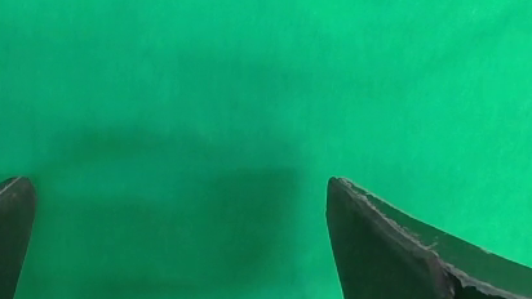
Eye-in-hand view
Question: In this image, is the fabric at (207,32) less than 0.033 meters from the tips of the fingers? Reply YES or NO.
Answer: NO

